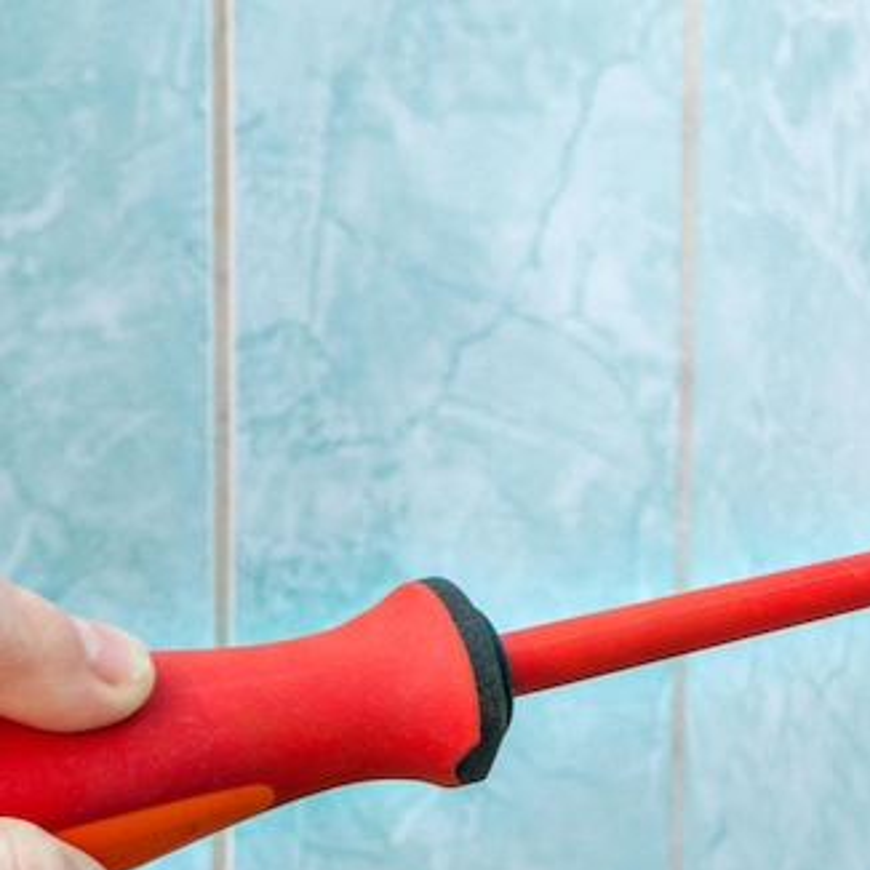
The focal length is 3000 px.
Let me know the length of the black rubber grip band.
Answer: around 3.2 centimetres
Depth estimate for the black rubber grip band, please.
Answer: around 49.6 centimetres
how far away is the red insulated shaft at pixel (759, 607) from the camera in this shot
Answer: around 50.1 centimetres
